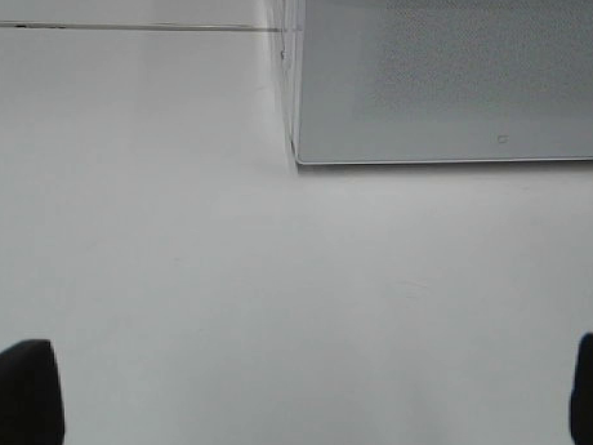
(1) Which has the larger depth value, point (246, 94) or point (142, 342)?
Solution: point (246, 94)
(2) Which has the larger depth value, point (138, 404) or point (250, 272)?
Solution: point (250, 272)
(3) Estimate the camera's range to point (239, 47).
Solution: 67.9 cm
(4) Is point (383, 85) at a shallower depth than point (14, 101)? True or false?
Solution: true
